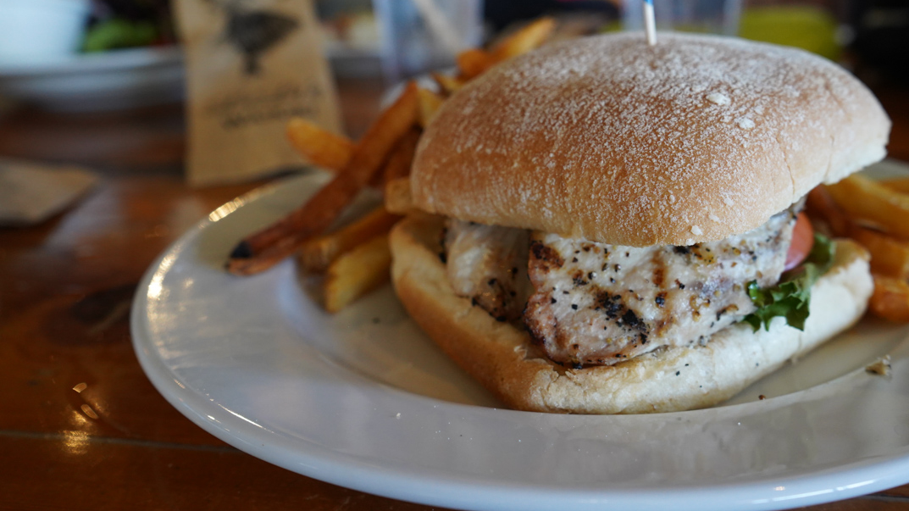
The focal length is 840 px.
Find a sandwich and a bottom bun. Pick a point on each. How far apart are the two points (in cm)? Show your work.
Sandwich: at (634, 219), depth: about 19.7 cm
Bottom bun: at (622, 379), depth: about 19.9 cm
Gap across the image: about 3.8 cm
Depth gap = 19.9 - 19.7 = 0.2 cm
Distance = sqrt(gap across the image^2 + depth gap^2) = sqrt(3.8^2 + 0.2^2) = 3.8 cm
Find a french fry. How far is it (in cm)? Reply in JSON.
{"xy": [329, 195], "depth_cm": 28.2}
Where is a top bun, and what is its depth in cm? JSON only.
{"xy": [646, 139], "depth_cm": 20.1}
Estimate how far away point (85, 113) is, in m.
0.595
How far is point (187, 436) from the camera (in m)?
0.203
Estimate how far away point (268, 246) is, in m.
0.271
